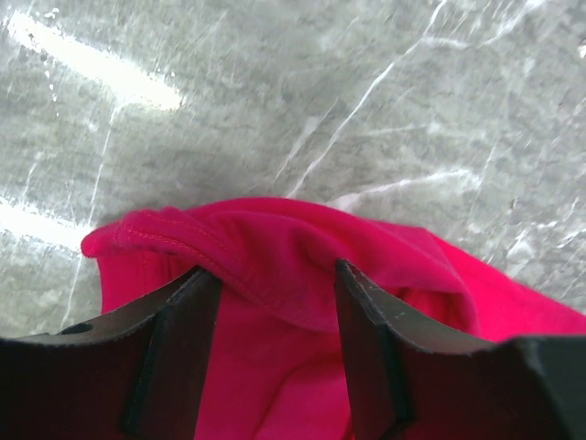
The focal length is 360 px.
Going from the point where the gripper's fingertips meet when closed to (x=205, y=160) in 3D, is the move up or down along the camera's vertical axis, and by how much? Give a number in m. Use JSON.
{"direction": "up", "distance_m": 0.044}

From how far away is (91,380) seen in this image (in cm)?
5.6

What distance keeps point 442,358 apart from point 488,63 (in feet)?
0.68

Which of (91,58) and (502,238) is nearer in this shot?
(91,58)

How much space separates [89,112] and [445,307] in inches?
7.62

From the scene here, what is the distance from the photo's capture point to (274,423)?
0.18 metres

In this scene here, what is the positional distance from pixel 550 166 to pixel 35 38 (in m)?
0.28

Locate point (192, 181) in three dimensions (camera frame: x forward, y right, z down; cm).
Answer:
(15.6, -4.3, -1.8)

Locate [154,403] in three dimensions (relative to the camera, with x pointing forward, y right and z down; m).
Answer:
(0.080, -0.031, 0.041)

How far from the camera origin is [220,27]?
0.15 meters

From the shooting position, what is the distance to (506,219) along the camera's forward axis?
22.6 centimetres

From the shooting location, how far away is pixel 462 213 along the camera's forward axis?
0.21 m

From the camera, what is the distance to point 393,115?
0.18 meters

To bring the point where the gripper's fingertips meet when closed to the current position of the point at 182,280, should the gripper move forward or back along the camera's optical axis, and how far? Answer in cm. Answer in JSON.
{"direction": "back", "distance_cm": 3.5}

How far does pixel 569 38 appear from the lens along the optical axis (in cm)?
21.5

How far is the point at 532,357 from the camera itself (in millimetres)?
33

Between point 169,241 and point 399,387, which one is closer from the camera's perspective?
point 399,387

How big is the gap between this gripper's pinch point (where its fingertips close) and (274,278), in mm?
11

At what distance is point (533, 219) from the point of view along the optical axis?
235 millimetres

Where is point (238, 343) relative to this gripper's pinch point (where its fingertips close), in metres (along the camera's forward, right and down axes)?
(0.021, -0.019, 0.040)

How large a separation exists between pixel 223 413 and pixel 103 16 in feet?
0.59

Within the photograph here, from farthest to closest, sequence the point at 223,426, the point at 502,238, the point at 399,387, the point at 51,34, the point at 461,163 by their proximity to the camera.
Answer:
the point at 502,238
the point at 461,163
the point at 223,426
the point at 51,34
the point at 399,387

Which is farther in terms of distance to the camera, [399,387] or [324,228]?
[324,228]

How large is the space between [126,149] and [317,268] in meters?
0.10

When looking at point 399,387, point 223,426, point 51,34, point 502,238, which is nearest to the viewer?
point 399,387

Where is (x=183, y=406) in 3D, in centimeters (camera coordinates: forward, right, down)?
(10.1, -3.1, 5.2)

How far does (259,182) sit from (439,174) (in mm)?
104
